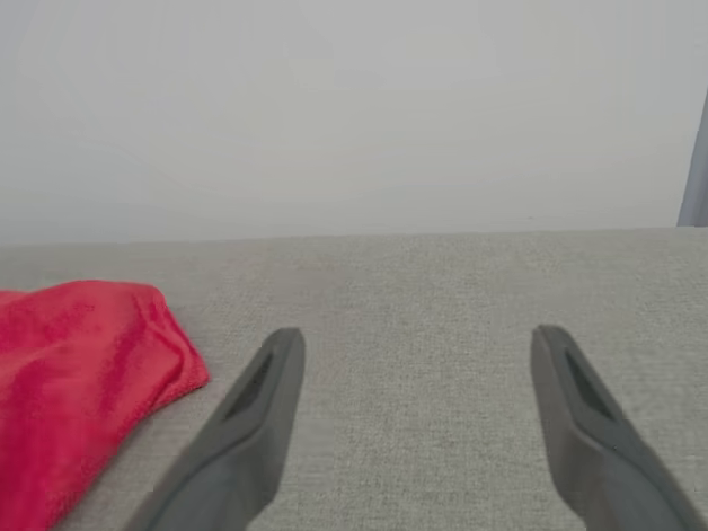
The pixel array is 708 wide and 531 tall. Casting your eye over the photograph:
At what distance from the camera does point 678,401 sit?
246 mm

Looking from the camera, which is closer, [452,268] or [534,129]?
[452,268]

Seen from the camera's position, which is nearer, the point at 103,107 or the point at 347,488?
the point at 347,488

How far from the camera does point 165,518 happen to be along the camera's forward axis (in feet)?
0.233

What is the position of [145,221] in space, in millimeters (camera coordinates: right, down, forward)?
(-226, -48, 624)

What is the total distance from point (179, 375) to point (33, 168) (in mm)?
440

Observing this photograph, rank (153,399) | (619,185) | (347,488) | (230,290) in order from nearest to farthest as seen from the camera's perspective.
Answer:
1. (347,488)
2. (153,399)
3. (230,290)
4. (619,185)

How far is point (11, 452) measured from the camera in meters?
0.214

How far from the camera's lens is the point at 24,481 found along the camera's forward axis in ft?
0.703

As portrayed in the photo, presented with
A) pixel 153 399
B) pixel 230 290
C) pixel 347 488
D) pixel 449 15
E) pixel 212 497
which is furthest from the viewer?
pixel 449 15

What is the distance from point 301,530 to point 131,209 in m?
0.487

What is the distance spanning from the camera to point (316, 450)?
24.3cm

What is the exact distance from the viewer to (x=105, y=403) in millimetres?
245

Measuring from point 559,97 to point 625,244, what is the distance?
0.655ft

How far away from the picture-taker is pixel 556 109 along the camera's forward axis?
52.0 centimetres

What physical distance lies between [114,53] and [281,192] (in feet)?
0.658

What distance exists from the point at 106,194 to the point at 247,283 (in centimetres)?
32.5

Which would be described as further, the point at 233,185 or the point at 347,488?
the point at 233,185

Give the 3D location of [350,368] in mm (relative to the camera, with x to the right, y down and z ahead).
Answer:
(-2, 52, 284)

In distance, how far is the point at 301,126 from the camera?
1.809 feet

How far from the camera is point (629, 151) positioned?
537 millimetres

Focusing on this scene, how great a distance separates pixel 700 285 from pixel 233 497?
34.0 cm

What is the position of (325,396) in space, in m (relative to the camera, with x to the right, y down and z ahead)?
(-0.013, 0.062, 0.269)
